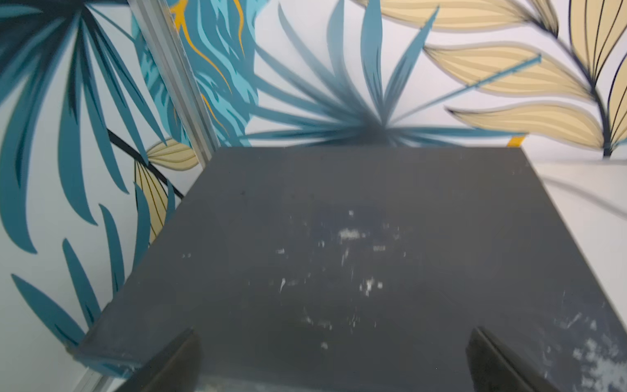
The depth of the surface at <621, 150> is 369 millimeters.
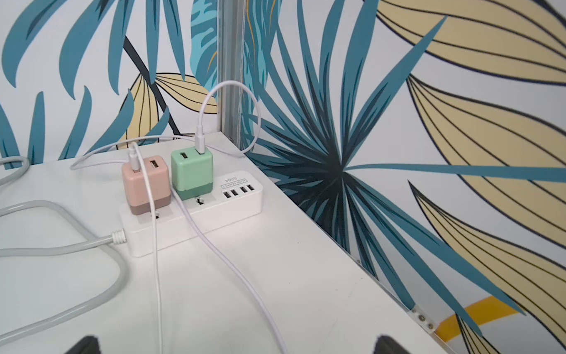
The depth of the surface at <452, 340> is 301 millimeters.
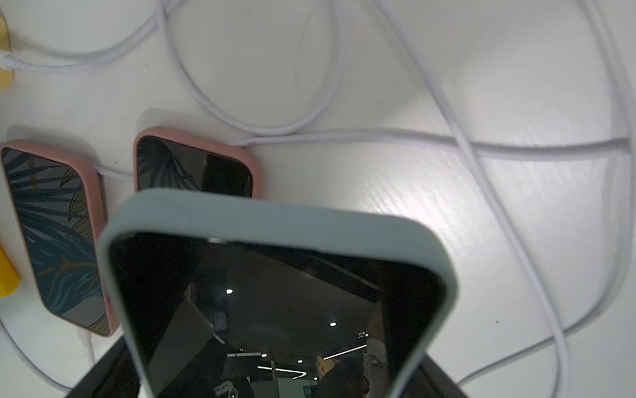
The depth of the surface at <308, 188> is 171 millimeters.
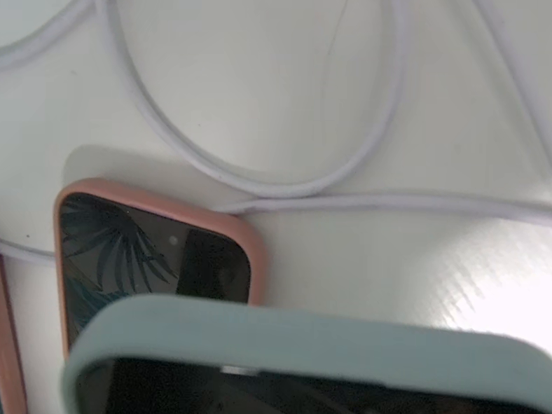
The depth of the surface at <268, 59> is 143 millimeters.
